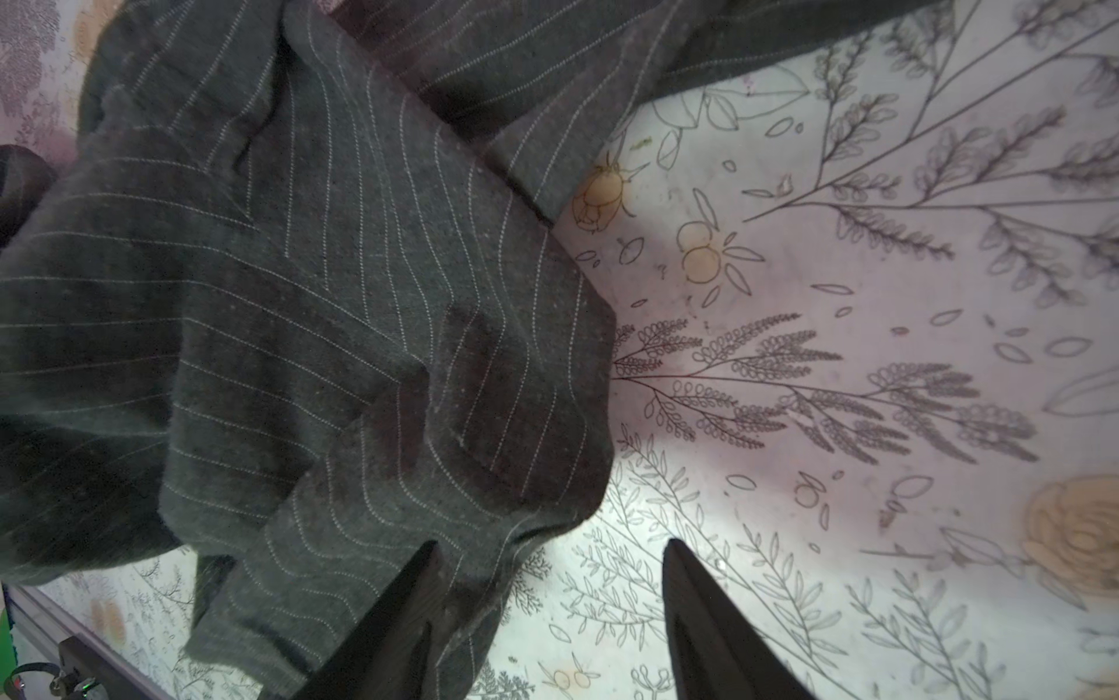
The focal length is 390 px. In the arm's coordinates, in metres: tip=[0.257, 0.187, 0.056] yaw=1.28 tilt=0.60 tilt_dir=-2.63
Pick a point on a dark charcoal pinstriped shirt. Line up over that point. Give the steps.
Dark charcoal pinstriped shirt: pixel (305, 324)
Spot straight below the gripper: (582, 521)
Error right in the picture ≈ -0.098 m
Error up in the picture ≈ 0.053 m
Picture right, in the arm's axes = (cos(yaw), sin(yaw)) = (cos(1.28), sin(1.28)) = (0.287, 0.958)
Picture up, in the arm's axes = (-sin(yaw), cos(yaw)) = (-0.958, 0.287)
Move = error right · picture right + error up · picture up = -0.098 · (0.287, 0.958) + 0.053 · (-0.958, 0.287) = (-0.079, -0.079) m
Goal = tip + move = (0.257, 0.187) + (-0.079, -0.079) = (0.178, 0.108) m
Distance to move = √((-0.079)² + (-0.079)²) = 0.112 m
Already lined up (within 0.02 m)? 0.112 ≥ 0.02, so no
